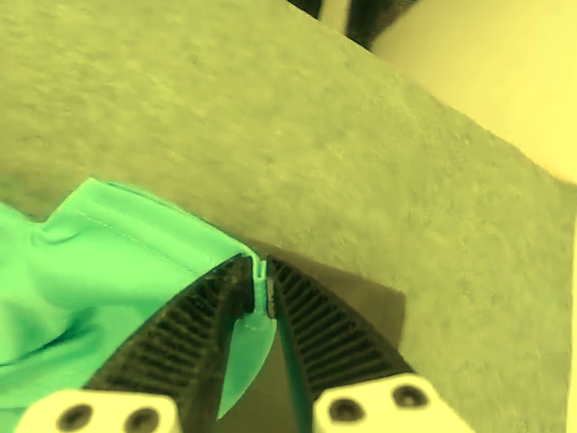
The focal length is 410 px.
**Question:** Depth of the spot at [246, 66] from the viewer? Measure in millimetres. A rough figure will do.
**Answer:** approximately 323 mm

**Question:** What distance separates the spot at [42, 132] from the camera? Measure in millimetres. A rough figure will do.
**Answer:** approximately 255 mm

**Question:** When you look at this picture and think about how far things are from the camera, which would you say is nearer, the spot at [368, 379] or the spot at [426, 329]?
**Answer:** the spot at [368, 379]

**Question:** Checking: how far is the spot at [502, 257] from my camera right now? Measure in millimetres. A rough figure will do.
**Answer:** approximately 405 mm

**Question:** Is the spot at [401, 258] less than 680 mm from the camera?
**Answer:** yes

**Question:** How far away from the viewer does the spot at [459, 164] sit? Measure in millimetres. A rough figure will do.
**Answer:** approximately 403 mm

